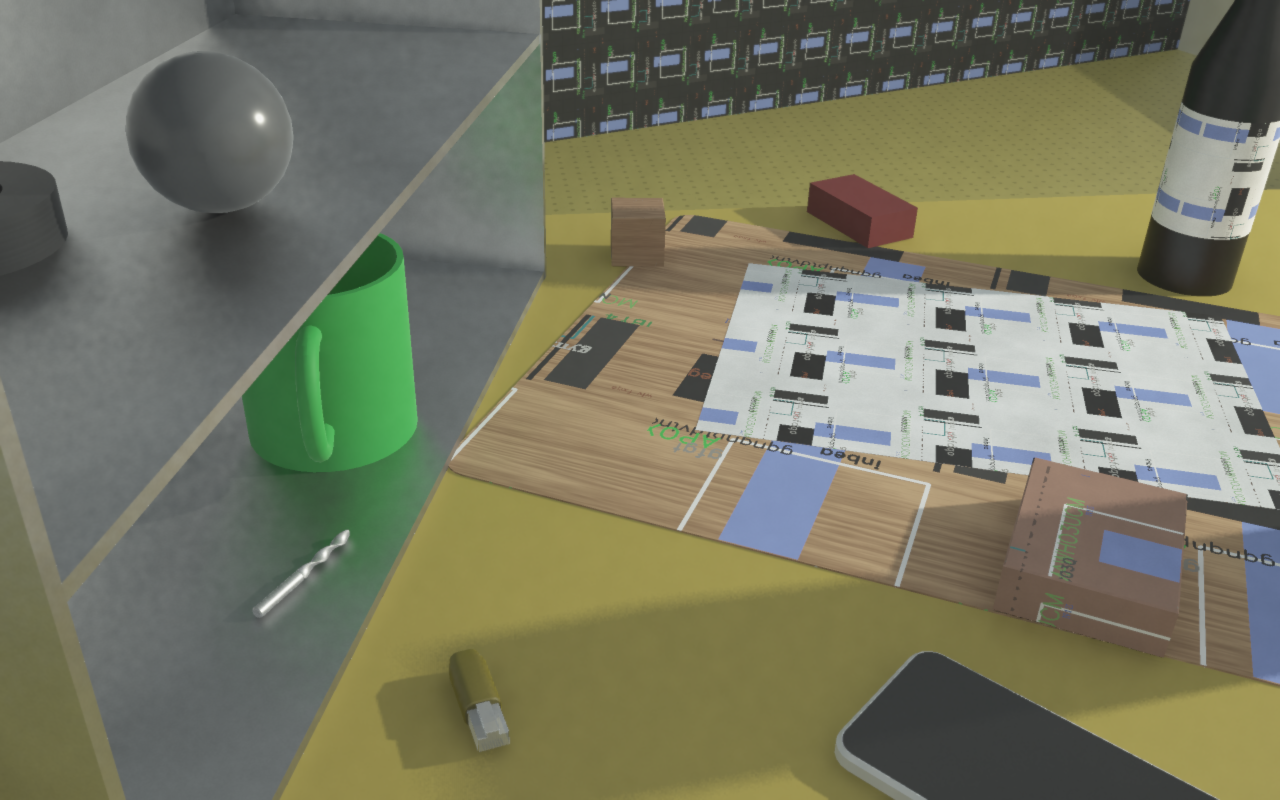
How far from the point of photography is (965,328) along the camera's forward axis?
72.0cm

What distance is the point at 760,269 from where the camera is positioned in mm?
784

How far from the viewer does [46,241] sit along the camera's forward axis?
414mm

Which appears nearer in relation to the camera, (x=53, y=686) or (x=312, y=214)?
(x=53, y=686)

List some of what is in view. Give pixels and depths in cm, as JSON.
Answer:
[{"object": "mug", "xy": [350, 375], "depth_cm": 54.6}, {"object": "block", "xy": [862, 210], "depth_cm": 81.6}]

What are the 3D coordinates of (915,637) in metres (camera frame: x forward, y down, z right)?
(0.489, 0.098, 0.113)

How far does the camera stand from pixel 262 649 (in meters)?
0.465

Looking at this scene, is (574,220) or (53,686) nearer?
(53,686)

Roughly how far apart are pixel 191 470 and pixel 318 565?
102 millimetres

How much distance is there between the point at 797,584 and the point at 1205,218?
1.355 feet

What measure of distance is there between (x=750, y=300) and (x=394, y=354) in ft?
0.864

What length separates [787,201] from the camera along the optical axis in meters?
2.899

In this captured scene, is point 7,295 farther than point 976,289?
No

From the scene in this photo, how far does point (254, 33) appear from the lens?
0.670 meters

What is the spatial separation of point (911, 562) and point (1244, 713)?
14.1cm

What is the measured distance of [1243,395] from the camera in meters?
0.660

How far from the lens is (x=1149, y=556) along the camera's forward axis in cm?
49.6

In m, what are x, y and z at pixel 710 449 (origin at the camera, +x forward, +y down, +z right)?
(0.601, 0.025, 0.036)
